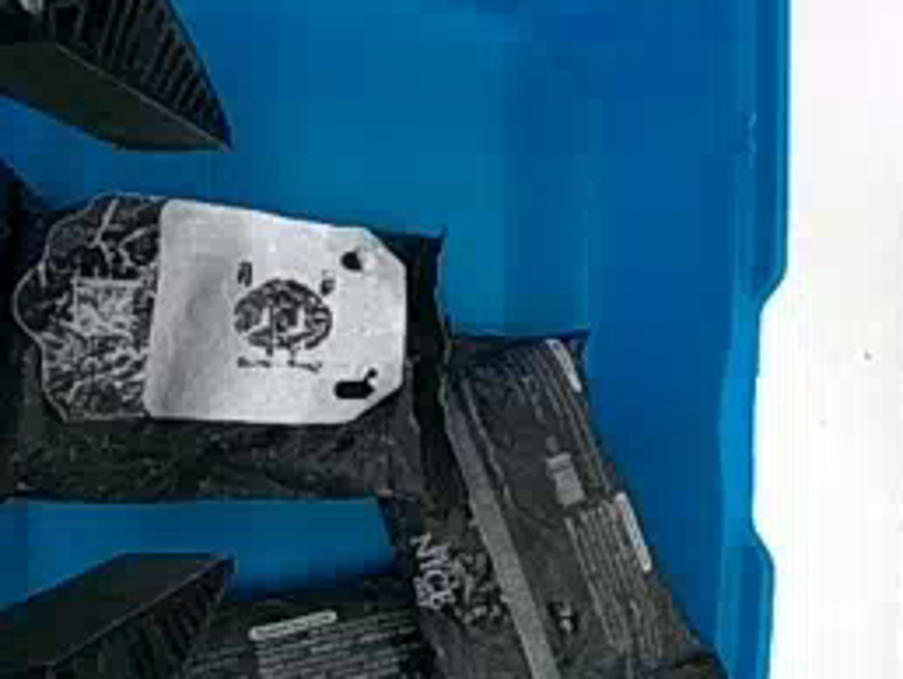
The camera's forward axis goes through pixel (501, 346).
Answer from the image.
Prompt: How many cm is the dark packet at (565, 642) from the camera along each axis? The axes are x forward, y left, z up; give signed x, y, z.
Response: 21.5, -1.8, -8.4

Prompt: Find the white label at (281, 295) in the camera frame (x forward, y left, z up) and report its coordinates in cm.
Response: 20.0, 5.8, 1.3

